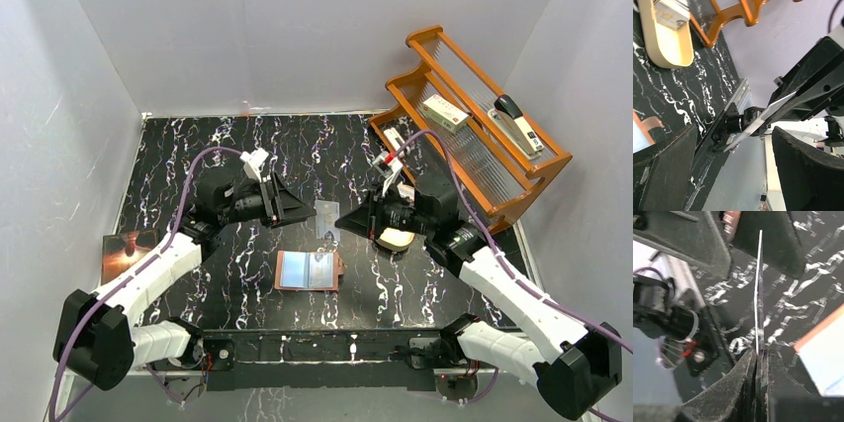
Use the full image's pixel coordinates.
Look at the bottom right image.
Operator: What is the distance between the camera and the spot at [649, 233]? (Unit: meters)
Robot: 0.189 meters.
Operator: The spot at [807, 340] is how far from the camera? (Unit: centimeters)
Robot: 41.2 centimeters.
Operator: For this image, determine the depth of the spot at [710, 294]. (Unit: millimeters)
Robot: 604 millimeters.
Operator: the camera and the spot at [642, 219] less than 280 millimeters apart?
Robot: Yep.
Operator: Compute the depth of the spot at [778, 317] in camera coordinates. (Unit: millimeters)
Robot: 468 millimeters.
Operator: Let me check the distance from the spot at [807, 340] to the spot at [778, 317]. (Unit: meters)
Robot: 0.073 meters.
